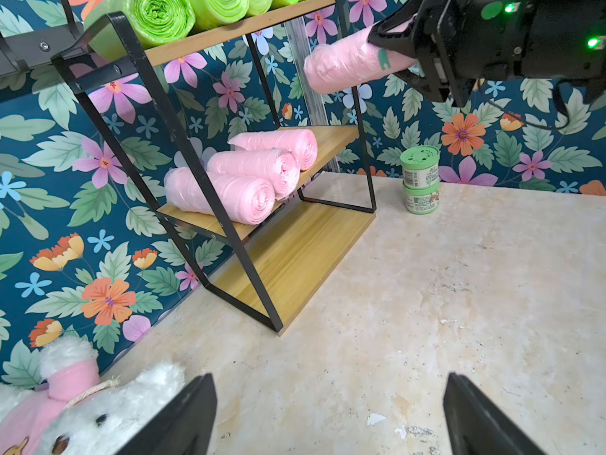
Input: how much up/down does the arm need to go, in the gripper's own frame, to face the outermost pink roll located at <349, 63> straight on
I need it in mm.
Output: 100 millimetres up
Input: relative position of the pale pink roll located at <270, 164> wrt fingertips in gripper coords
I need it in mm.
Output: 75 millimetres to the left, 3 millimetres up, 266 millimetres forward
Input: Work out how far left or right the outermost pink roll located at <349, 63> is from the claw. I need it in mm.
Output: 14 millimetres to the right
Input: Determine the axial distance between the fingertips and the outermost pink roll located at <349, 63>. I need it in mm.
Output: roughly 249 millimetres
